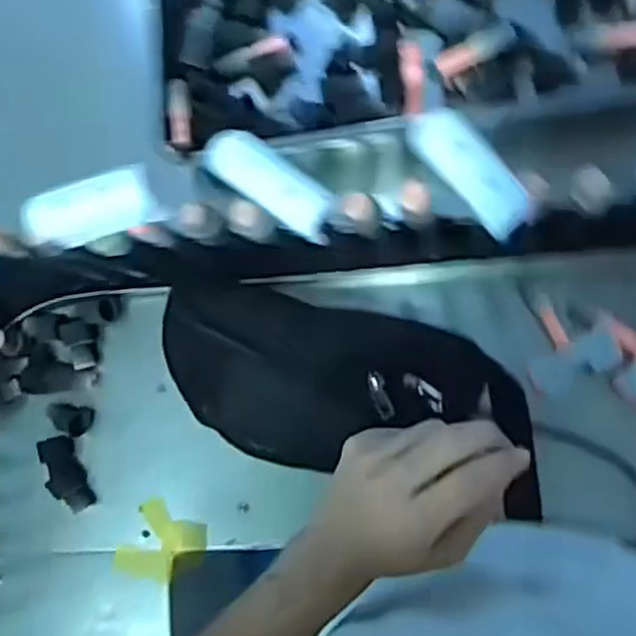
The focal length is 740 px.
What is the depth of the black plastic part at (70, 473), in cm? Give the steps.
Opposite edges: (48, 438), (78, 512)
True size ≈ 7.4 cm
Size in pixels = sqrt((78 - 48)^2 + (512 - 438)^2) = 80 px
Depth = focal length * true size / size in pixels = 740 * 7.4 / 80 = 68.5 cm
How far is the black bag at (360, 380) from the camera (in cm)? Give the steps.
Opposite edges: (163, 349), (532, 437)
True size ≈ 32.1 cm
Size in pixels = sqrt((532 - 163)^2 + (437 - 349)^2) = 379 px
Depth = focal length * true size / size in pixels = 740 * 32.1 / 379 = 62.7 cm
